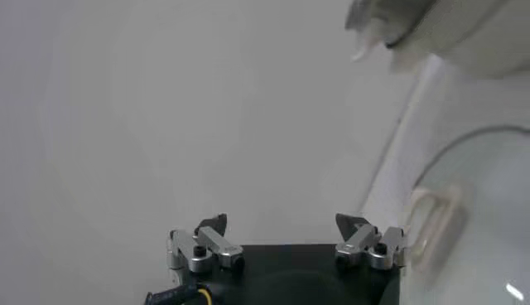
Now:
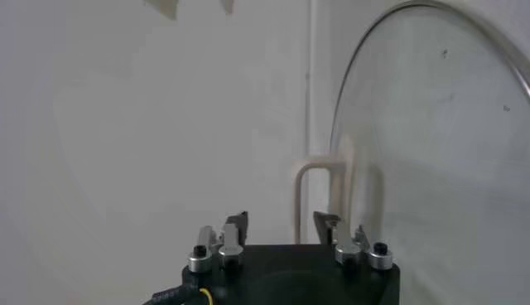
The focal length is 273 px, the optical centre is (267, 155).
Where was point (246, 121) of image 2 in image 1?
[338, 136]
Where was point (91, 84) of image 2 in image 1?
[236, 65]
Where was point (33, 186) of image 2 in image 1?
[161, 121]
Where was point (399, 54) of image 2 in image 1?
[514, 156]
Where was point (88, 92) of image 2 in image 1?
[231, 69]
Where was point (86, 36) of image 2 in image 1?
[248, 28]
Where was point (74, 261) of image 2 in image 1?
[164, 188]
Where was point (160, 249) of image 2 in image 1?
[231, 205]
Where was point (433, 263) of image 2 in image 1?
[497, 269]
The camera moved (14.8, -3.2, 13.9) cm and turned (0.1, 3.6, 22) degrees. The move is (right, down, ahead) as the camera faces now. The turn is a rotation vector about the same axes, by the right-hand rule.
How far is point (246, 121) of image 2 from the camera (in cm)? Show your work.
Same point in image 1: (338, 136)
Lens distortion: small
With the camera's turn undone = (338, 136) rotated by (-0.1, -3.6, -22) degrees = (308, 115)
Disparity in x = 308 - 246 = 62 px
Pixels from centre = 308 - 267 = 41 px
Depth = (focal length · move right - pixels from centre · move ahead) / disparity = (273 · 14.8 - 41 · 13.9) / 62 = (4040.4 - 569.9) / 62 = 3470.5 / 62 = 56.0 cm
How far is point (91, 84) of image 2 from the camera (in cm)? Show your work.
Same point in image 1: (236, 65)
Lens distortion: small
With the camera's turn undone = (236, 65) rotated by (-0.1, -3.6, -22) degrees = (187, 86)
Disparity in x = 187 - 91 = 96 px
Pixels from centre = 187 - 267 = -80 px
Depth = (focal length · move right - pixels from centre · move ahead) / disparity = (273 · 14.8 - (-80) · 13.9) / 96 = (4040.4 - (-1112)) / 96 = 5152.4 / 96 = 53.7 cm
